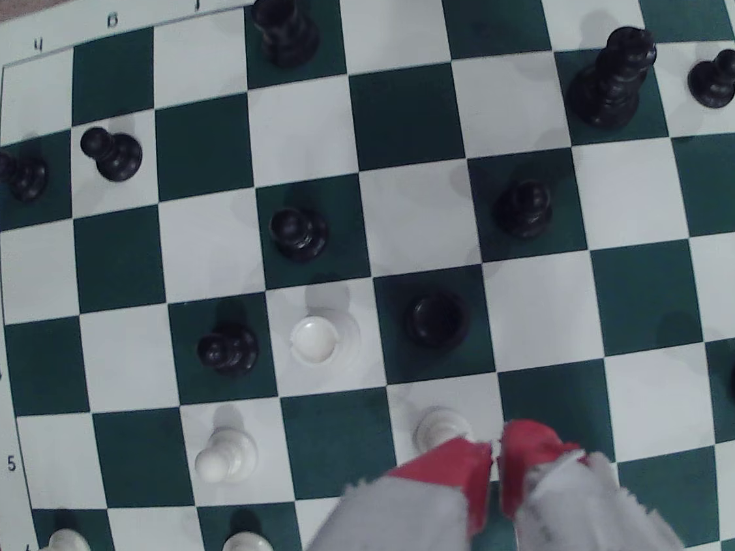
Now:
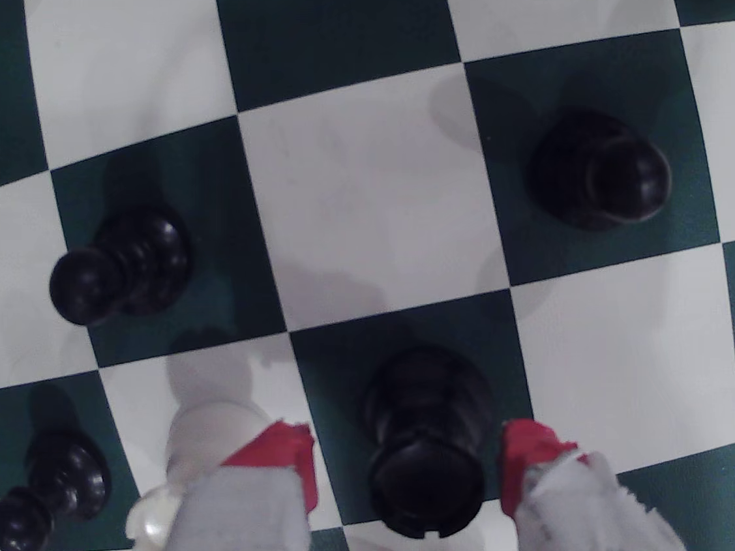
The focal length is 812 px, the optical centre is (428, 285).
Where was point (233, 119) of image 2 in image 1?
[356, 175]
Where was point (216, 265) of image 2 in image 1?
[339, 243]
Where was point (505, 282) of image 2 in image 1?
[479, 260]
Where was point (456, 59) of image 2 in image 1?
[463, 156]
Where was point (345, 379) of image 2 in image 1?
[397, 304]
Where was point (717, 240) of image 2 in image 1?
[586, 248]
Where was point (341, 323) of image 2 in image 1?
[398, 275]
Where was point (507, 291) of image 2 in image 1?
[480, 265]
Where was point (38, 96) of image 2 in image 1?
[252, 149]
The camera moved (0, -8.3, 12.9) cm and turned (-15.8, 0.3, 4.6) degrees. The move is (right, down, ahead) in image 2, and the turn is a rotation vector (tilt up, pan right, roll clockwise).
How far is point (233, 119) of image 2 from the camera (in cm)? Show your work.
In image 1: (356, 175)
Lens distortion: too large to triangulate
Depth ≈ 12.6 cm
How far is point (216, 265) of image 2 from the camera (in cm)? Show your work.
In image 1: (339, 243)
Lens distortion: small
Corrected for the turn = (339, 243) rotated by (15.8, -0.3, -4.6) degrees = (317, 17)
Shift in y = 17 - 265 = -248 px
Pixels from centre = 17 - 285 = -268 px
Depth = (focal length * move down - pixels from centre * move ahead) / shift = (812 * (-8.3) - (-268) * 12.9) / (-248) = (-6739.6 - (-3457.2)) / (-248) = -3282.4 / (-248) = 13.2 cm
